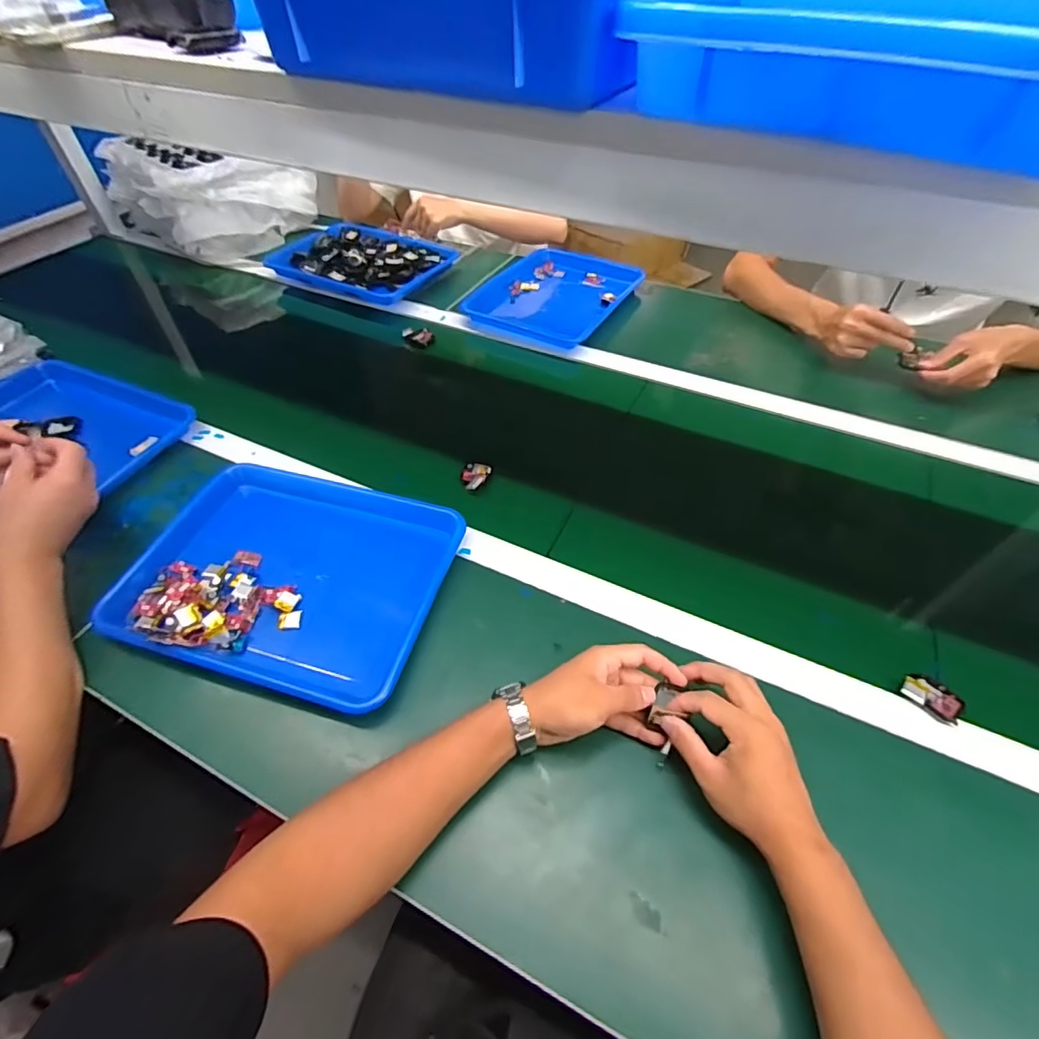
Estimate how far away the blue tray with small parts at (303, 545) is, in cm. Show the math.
Edge pixels: (148, 547), (421, 633)
Real size ≈ 32.4 cm
Size in pixels = sqrt((421 - 148)^2 + (633 - 547)^2) = 286 px
Focal length ≈ 510 px
Distance from the camera = focal length * real size / size in pixels = 510 * 32.4 / 286 = 57.8 cm
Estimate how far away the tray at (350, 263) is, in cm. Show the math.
Edge pixels: (264, 263), (458, 254)
Real size ≈ 40.1 cm
Size in pixels = sqrt((458 - 264)^2 + (263 - 254)^2) = 194 px
Distance from the camera = focal length * real size / size in pixels = 510 * 40.1 / 194 = 105.4 cm
